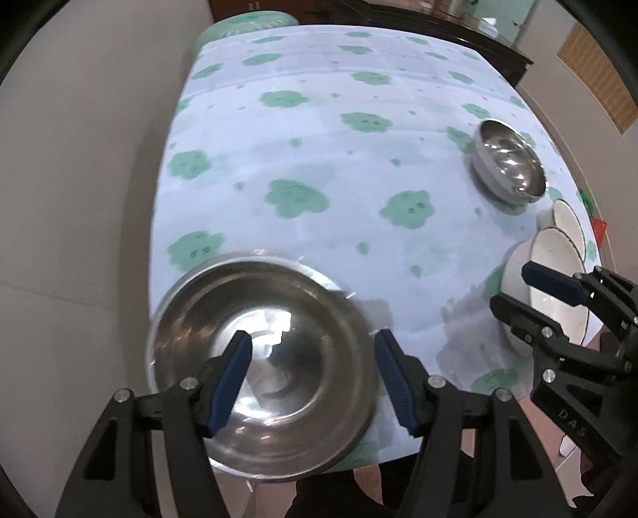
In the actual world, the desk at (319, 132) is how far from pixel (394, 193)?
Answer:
12.2 cm
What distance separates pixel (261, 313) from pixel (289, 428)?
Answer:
10.8 cm
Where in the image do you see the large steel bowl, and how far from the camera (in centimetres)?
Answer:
(258, 371), 20.6 cm
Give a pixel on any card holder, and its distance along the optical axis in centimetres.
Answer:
no card holder visible
